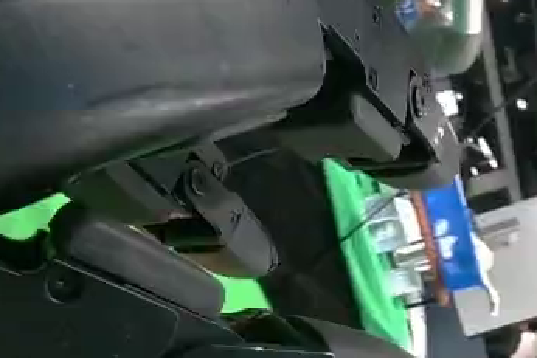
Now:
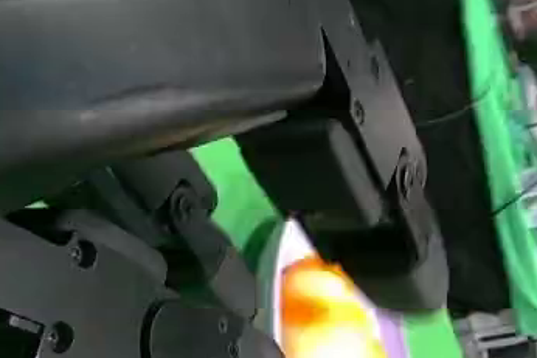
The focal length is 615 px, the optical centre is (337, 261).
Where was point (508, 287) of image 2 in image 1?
[357, 311]
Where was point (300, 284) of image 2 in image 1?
hidden
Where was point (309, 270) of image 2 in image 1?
hidden
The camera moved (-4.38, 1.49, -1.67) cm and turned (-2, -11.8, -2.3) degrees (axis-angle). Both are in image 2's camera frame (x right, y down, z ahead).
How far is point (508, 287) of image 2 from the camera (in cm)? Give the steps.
Match in image 1: (357, 311)
Lens distortion: small
Without the rotation = (357, 311) rotated by (2, 11.8, 2.3) degrees = (485, 294)
Disparity in x = 485 - 508 = -23 px
Pixels from centre = 485 - 337 = 148 px
Depth = (focal length * move right - pixels from centre * move ahead) / disparity = (615 * (-4.38) - 148 * (-1.67)) / (-23) = (-2693.7 - (-247.16)) / (-23) = -2446.54 / (-23) = 106.4 cm
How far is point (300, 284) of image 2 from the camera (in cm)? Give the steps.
Match in image 1: hidden, so can't triangulate
Estimated depth ~ 28.3 cm
